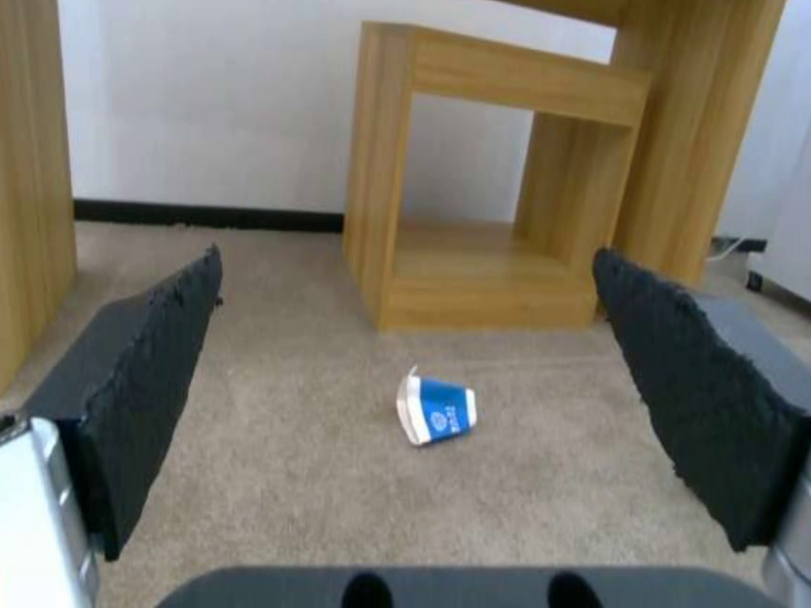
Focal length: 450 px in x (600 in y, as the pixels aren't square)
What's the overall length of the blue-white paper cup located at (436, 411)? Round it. about 0.13m
